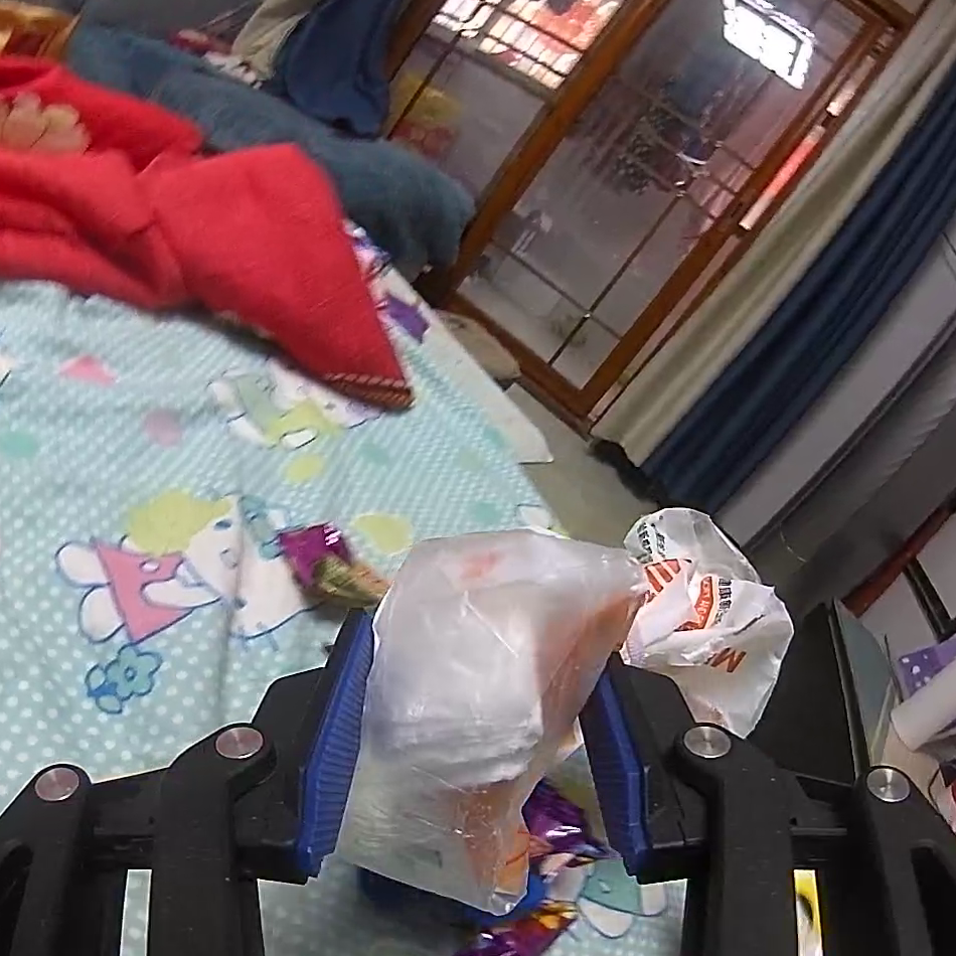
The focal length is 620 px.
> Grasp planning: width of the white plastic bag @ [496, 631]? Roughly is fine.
Approx. 0.03 m
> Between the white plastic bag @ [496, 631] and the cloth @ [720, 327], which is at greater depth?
The cloth
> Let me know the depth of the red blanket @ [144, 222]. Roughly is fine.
Approx. 0.30 m
